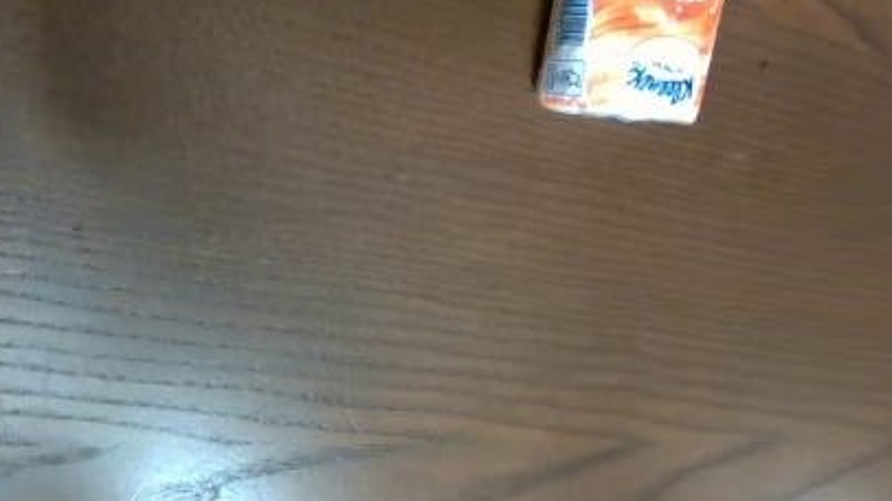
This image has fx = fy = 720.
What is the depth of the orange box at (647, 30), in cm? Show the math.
Actual size: about 5.4 cm
Endpoints: (551, 13), (713, 42)
Size in the image = sqrt((713 - 551)^2 + (42 - 13)^2) = 165 px
Depth = focal length * actual size / size in the image = 720 * 5.4 / 165 = 23.6 cm
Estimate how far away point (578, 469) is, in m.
0.319
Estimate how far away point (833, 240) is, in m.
0.339
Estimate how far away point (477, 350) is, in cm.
27.8
